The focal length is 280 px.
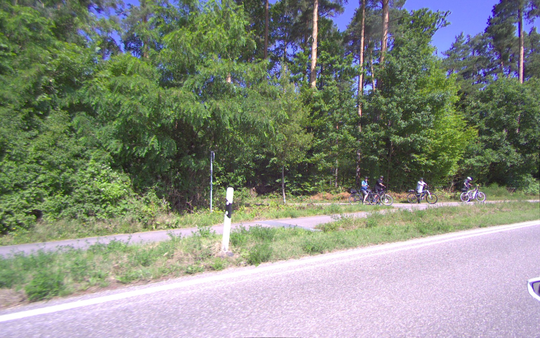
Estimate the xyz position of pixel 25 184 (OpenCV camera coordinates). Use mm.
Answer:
(-6602, 358, 7407)

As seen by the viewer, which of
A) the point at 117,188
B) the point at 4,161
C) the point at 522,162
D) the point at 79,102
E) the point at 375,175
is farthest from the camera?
the point at 522,162

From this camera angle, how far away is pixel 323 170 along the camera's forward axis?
2147cm

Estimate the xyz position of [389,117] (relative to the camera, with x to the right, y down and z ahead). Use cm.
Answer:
(799, -349, 1890)

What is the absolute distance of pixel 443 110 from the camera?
19.1 m

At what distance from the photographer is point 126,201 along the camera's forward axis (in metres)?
8.75

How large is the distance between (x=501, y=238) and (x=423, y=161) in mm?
16268

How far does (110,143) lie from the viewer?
8789 millimetres

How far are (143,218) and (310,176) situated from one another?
46.1ft

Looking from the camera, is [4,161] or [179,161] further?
[179,161]

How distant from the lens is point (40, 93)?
9.68 m

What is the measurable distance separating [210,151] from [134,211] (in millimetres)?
3481

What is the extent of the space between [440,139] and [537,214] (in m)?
11.9

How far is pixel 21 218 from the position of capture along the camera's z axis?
7085 millimetres

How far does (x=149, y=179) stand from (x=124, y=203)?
4.94 feet

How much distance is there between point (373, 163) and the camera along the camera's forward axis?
21117mm

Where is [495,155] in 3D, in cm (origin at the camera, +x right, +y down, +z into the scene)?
(1814, -120, 2248)

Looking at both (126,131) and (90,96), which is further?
(126,131)

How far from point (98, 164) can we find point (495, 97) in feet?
97.8

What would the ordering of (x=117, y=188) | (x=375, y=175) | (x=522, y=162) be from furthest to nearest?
(x=522, y=162)
(x=375, y=175)
(x=117, y=188)

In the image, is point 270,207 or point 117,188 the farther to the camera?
point 270,207

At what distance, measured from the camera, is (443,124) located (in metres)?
23.5

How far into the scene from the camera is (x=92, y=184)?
26.8 ft
